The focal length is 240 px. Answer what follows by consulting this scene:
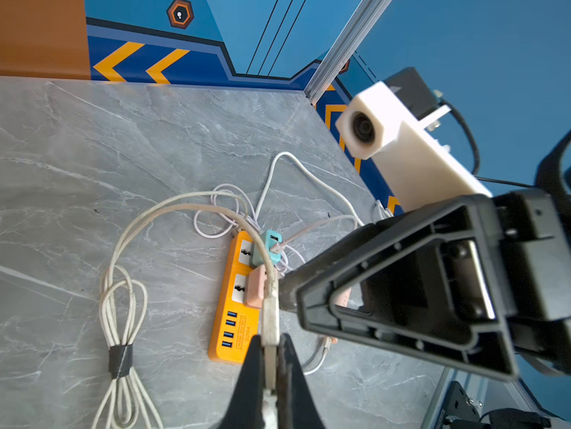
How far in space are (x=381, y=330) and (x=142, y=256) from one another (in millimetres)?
295

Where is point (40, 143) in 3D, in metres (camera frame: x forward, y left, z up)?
(0.289, 0.316, 0.085)

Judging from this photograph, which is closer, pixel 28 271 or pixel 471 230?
pixel 471 230

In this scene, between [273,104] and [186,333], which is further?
[273,104]

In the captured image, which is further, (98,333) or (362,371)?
(362,371)

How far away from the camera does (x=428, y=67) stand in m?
0.570

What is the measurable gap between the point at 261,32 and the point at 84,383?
60.8 cm

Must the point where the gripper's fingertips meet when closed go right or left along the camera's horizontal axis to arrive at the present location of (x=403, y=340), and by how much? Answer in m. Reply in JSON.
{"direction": "right", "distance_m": 0.054}

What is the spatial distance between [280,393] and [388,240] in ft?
0.234

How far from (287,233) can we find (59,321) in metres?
0.321

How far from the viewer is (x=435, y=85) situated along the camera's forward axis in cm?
57.1

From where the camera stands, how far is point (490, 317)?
0.327 feet

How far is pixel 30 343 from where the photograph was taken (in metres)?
0.214

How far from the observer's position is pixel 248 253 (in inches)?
13.64

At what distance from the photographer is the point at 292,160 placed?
0.546 m

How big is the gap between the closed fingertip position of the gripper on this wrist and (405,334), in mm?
54

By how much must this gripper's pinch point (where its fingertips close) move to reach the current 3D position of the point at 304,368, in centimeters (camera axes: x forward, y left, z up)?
(25.1, -3.2, -15.5)

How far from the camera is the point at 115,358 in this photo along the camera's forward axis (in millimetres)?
227

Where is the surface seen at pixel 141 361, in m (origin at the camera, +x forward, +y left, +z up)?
(0.252, 0.156, -0.148)

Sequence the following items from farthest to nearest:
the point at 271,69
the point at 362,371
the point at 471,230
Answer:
1. the point at 271,69
2. the point at 362,371
3. the point at 471,230

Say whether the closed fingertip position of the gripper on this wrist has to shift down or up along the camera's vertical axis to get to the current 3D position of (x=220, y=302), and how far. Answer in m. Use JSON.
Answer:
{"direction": "down", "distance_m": 0.059}

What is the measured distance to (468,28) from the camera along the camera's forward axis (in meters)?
0.511

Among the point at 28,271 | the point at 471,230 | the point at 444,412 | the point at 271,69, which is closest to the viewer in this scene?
the point at 471,230

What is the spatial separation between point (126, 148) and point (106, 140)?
0.027m

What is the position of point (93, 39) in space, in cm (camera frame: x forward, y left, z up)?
(34.6, 29.5, 25.2)

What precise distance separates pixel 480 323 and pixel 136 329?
29.7 centimetres

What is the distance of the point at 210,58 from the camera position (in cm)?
48.5
